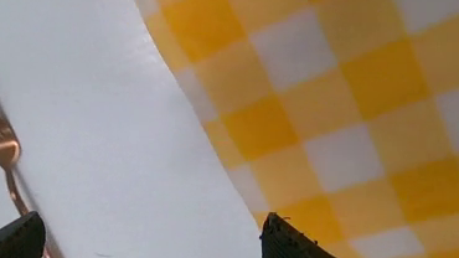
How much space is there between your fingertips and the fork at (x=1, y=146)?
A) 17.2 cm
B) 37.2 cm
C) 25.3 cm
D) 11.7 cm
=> A) 17.2 cm
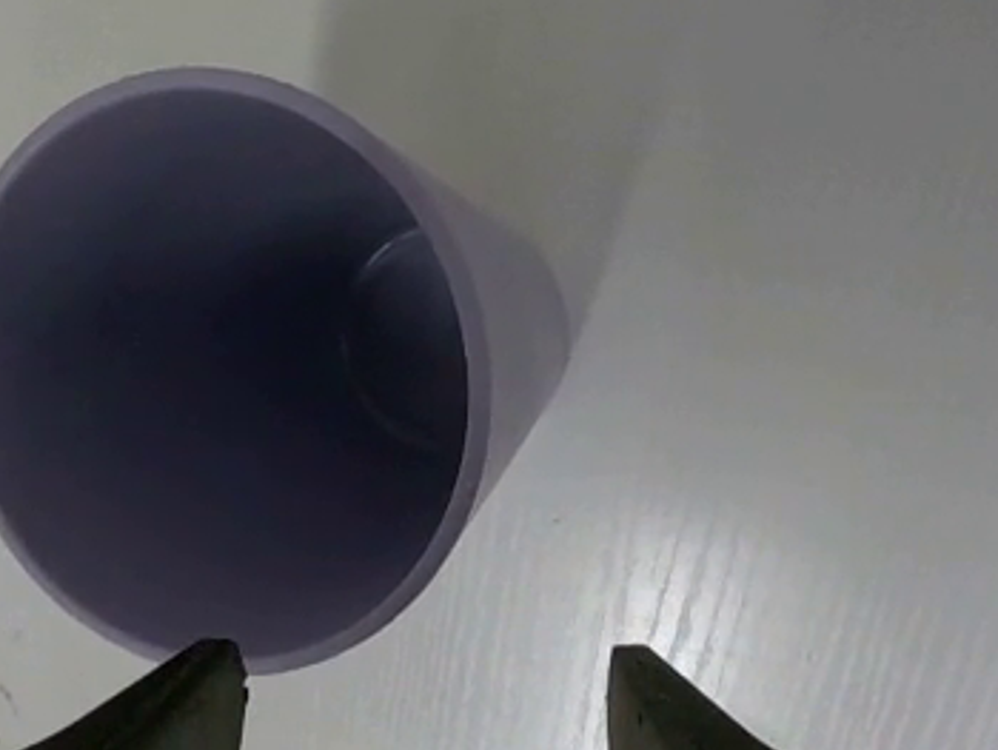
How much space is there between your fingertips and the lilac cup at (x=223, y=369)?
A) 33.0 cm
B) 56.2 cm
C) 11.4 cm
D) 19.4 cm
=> C) 11.4 cm
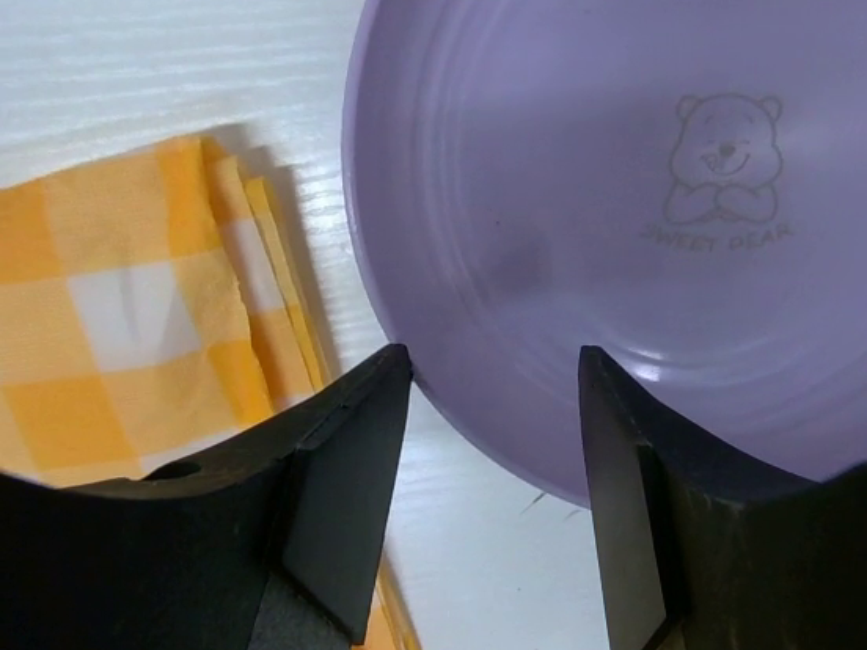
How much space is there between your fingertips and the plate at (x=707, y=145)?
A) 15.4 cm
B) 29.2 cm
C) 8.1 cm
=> C) 8.1 cm
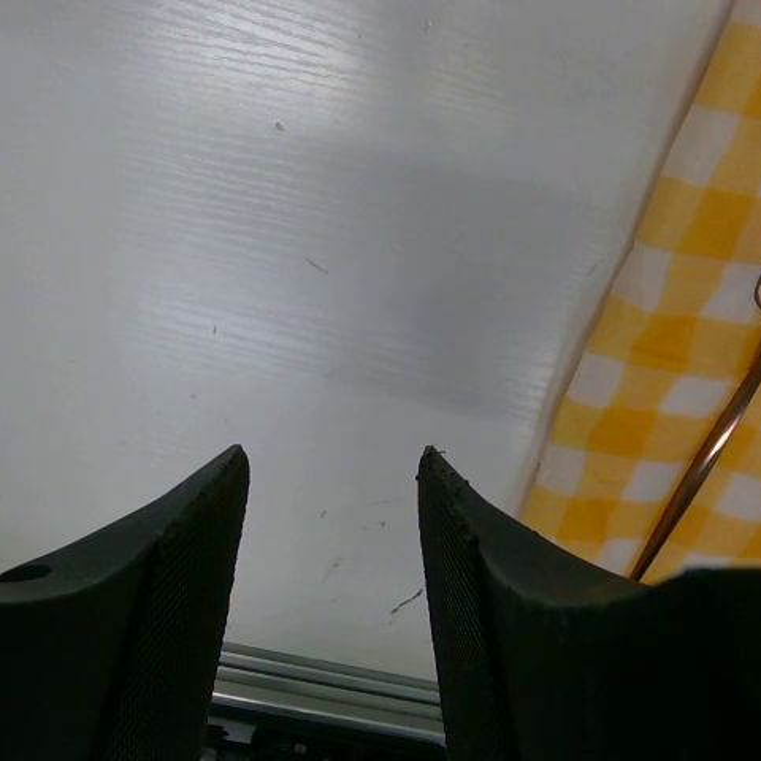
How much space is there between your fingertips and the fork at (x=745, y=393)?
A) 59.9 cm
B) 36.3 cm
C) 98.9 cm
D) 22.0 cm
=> D) 22.0 cm
